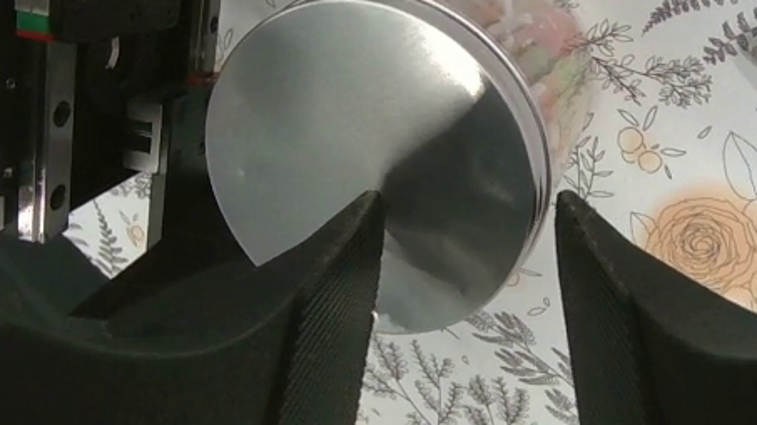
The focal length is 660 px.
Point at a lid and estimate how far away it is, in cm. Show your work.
Pixel: (356, 161)
Opposite edges: (222, 66), (537, 235)
Size in the image = √((537 − 222)² + (235 − 66)²) = 357 px
Actual size ≈ 8.4 cm
Depth = focal length × actual size / size in the image = 660 × 8.4 / 357 = 15.5 cm
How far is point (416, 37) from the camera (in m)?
0.139
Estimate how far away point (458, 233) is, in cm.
14.9
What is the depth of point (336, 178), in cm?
15.6
